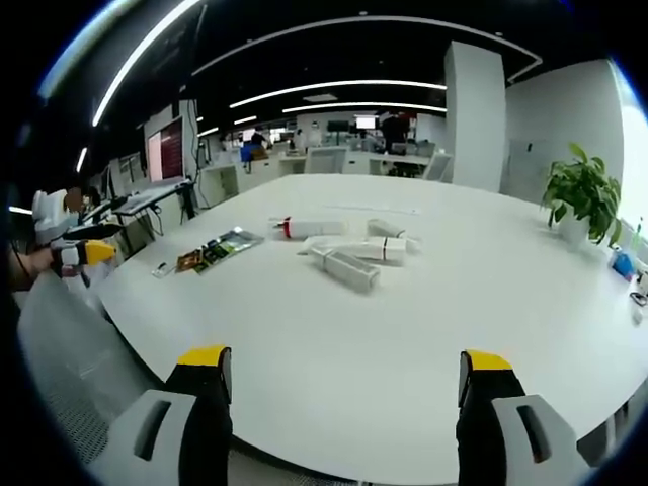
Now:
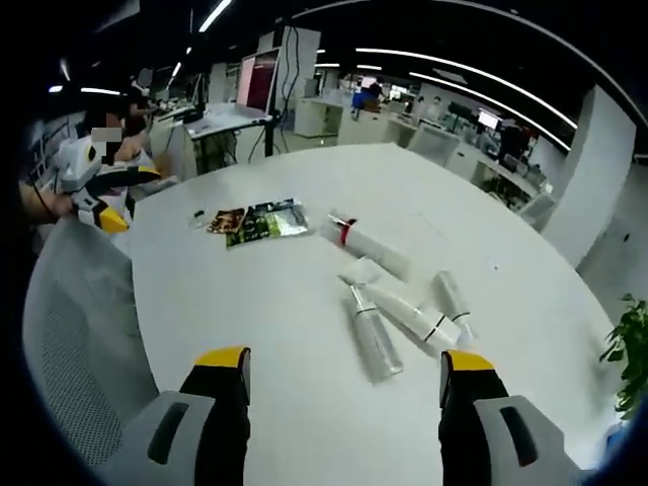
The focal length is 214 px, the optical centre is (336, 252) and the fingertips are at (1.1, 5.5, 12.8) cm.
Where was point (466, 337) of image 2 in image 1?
[411, 244]
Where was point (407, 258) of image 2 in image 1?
[341, 221]
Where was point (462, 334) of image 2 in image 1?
[407, 242]
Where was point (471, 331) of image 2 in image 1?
[412, 239]
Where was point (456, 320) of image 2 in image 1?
[398, 237]
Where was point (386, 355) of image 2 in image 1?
[358, 268]
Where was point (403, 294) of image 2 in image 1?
[349, 239]
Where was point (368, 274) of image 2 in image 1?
[317, 241]
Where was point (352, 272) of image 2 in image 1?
[306, 246]
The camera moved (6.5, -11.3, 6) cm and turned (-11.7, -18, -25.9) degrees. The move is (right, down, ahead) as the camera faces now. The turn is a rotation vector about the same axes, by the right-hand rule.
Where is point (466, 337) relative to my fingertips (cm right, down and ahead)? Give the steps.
Same point in image 1: (411, 244)
Lens distortion: too large to triangulate
Estimated depth ≈ 24.1 cm
Right of the camera ≈ 18.0 cm
Down from the camera ≈ 11.9 cm
Offset = (right, down, depth) - fingertips = (18.0, 11.9, 24.1) - (1.1, 5.5, 12.8) = (16.9, 6.4, 11.3) cm
Between the fingers? no
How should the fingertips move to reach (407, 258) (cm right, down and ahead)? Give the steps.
Same point in image 1: (341, 221)
Lens distortion: small
Without the rotation = (341, 221) rotated by (11.7, 18, 25.9) degrees = (437, 194)
Parallax in y = 194 - 258 = -64 px
Pixels from centre = 194 - 252 = -58 px
Depth = (focal length · move down - pixels from centre · move ahead) / parallax = (214 · (-11.3) - (-58) · 6) / (-64) = (-2418.2 - (-348)) / (-64) = -2070.2 / (-64) = 32.3 cm
Right of the camera ≈ 11.1 cm
Down from the camera ≈ 1.0 cm
Offset = (right, down, depth) - fingertips = (11.1, 1.0, 32.3) - (1.1, 5.5, 12.8) = (10.0, -4.5, 19.5) cm
Between the fingers? no
